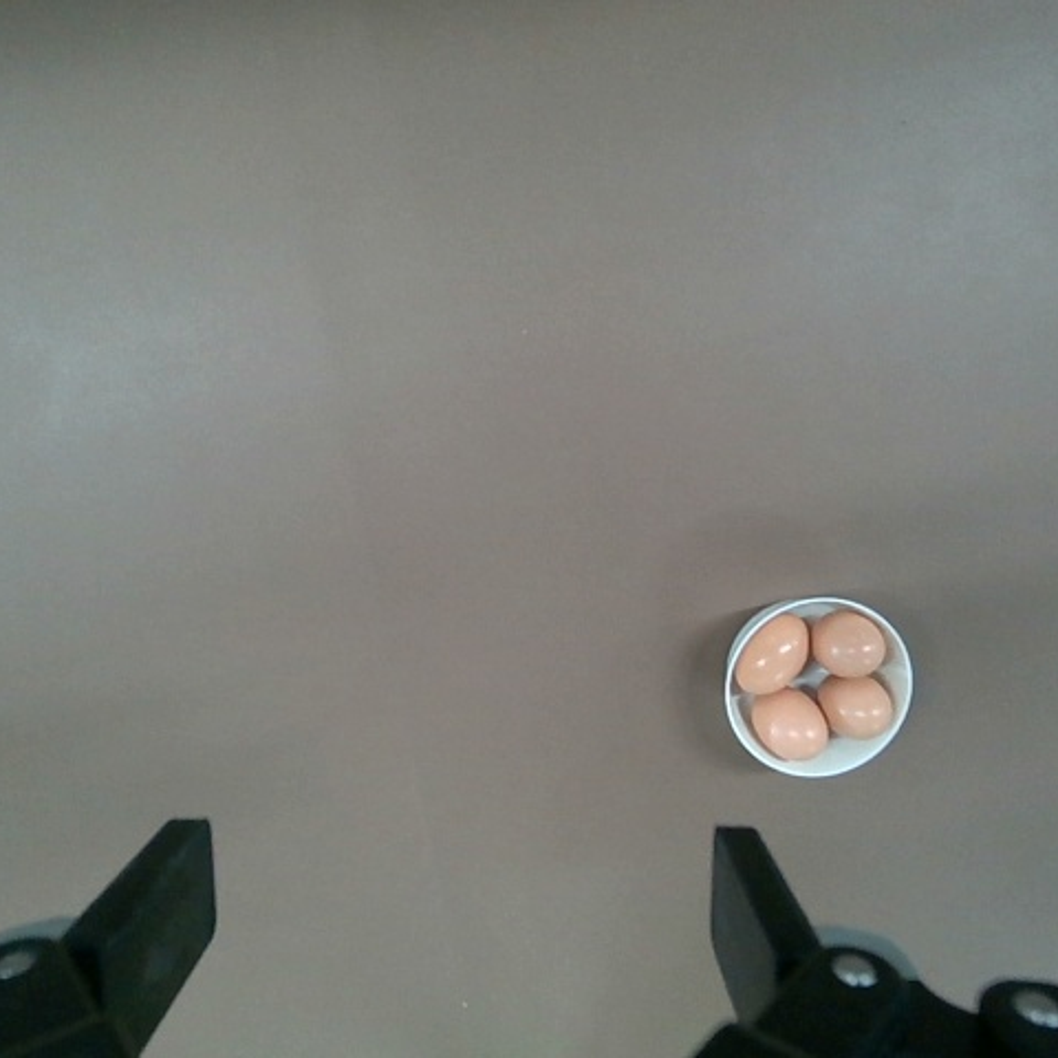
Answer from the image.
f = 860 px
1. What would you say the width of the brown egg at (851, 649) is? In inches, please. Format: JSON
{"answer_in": 1.8}
